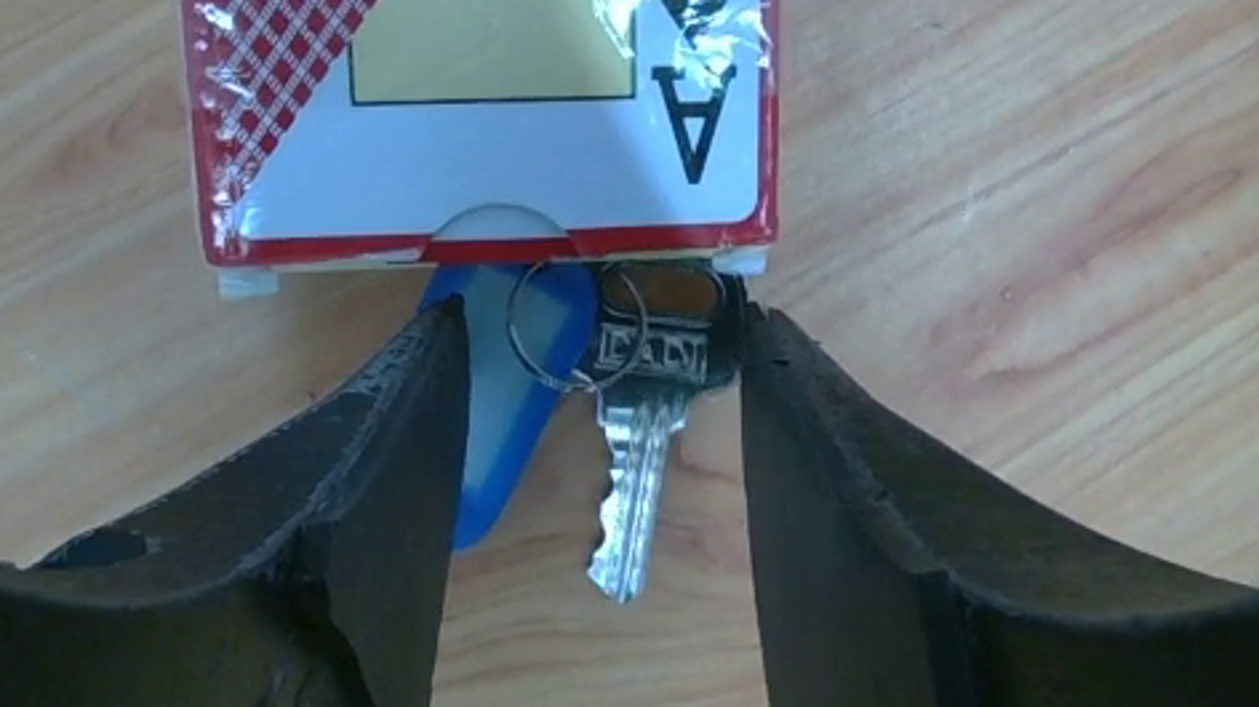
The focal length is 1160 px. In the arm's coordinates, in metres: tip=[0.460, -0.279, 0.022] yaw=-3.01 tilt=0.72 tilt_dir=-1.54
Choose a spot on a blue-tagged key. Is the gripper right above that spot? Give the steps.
Blue-tagged key: at (550, 292)
Where the gripper would land: (602, 322)
Gap right in the image ≈ -0.007 m
Gap up in the image ≈ 0.004 m
Image right, in the arm's axes = (cos(yaw), sin(yaw)) = (cos(-3.01), sin(-3.01)) = (-0.991, -0.131)
Image up, in the arm's axes = (-sin(yaw), cos(yaw)) = (0.131, -0.991)
Move = gap right * image right + gap up * image up = -0.007 * (-0.991, -0.131) + 0.004 * (0.131, -0.991) = (0.007, -0.003) m
Target = tip + move = (0.460, -0.279) + (0.007, -0.003) = (0.467, -0.282) m
Length of the move = sqrt(0.007^2 + (-0.003)^2) = 0.008 m
Lined up (within 0.02 m)? 0.008 < 0.02, so yes
